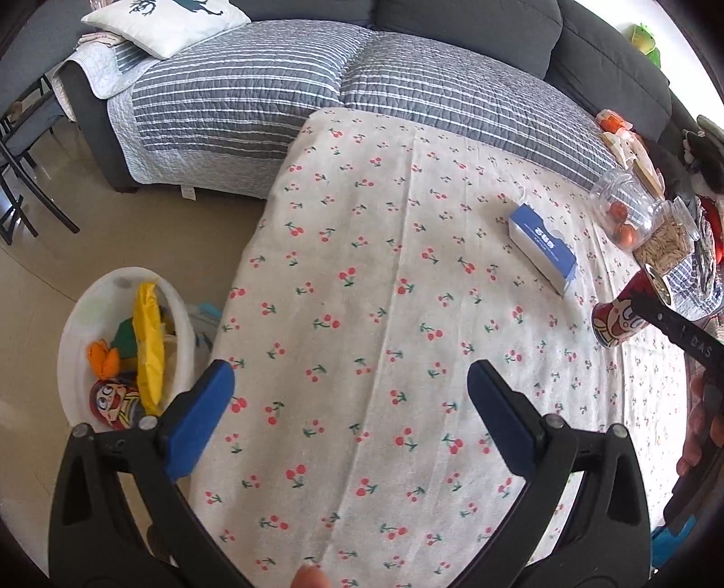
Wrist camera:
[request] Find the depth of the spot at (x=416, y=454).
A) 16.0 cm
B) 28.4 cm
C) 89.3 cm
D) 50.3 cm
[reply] A) 16.0 cm
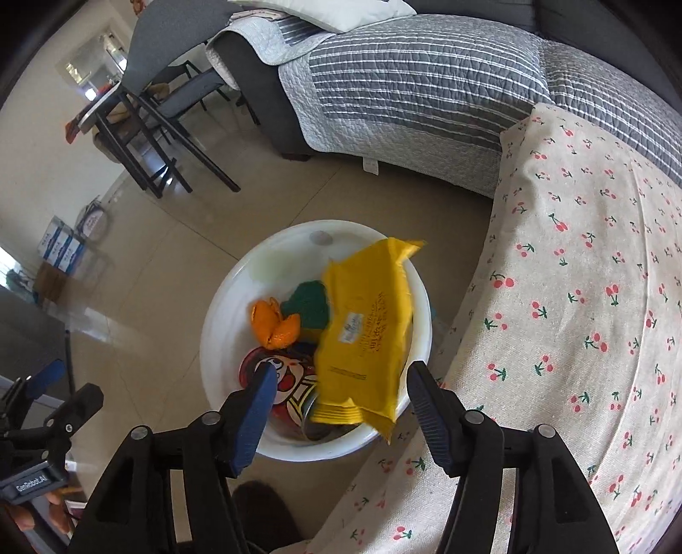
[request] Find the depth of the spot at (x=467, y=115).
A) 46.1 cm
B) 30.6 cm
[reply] B) 30.6 cm
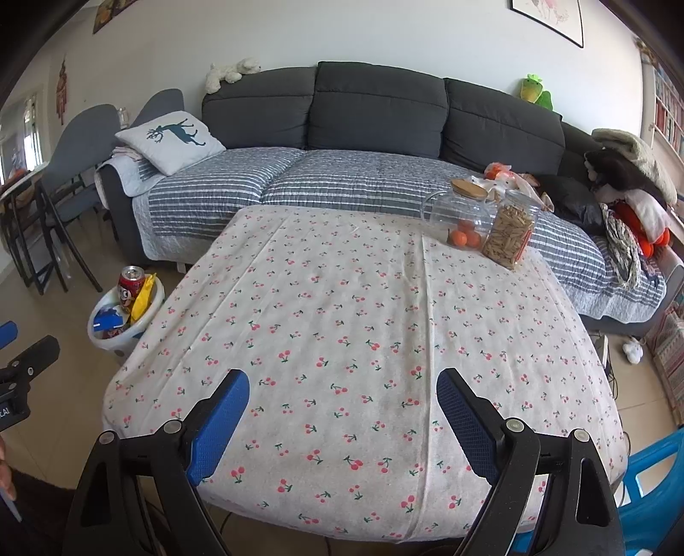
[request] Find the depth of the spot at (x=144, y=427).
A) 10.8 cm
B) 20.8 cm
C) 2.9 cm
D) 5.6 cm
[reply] B) 20.8 cm
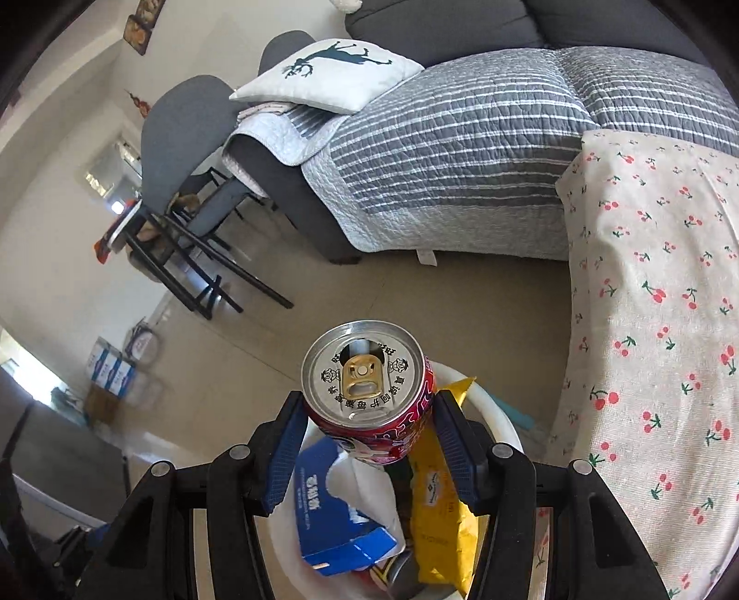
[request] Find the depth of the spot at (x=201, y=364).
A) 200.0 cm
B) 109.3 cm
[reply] B) 109.3 cm
